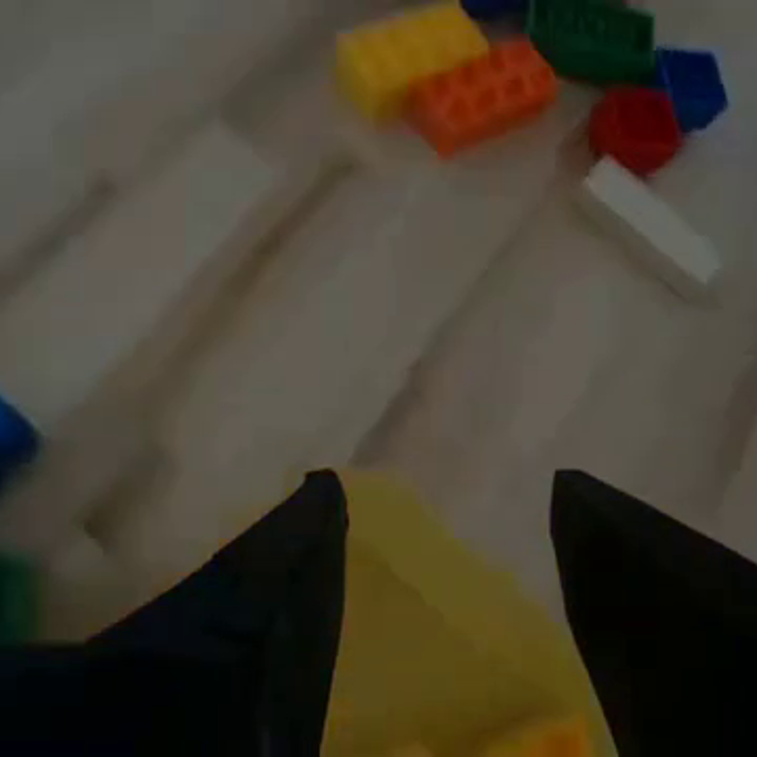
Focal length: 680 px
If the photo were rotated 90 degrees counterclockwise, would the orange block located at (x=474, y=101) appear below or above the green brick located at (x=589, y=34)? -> below
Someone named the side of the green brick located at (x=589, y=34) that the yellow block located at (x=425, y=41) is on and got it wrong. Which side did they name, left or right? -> right
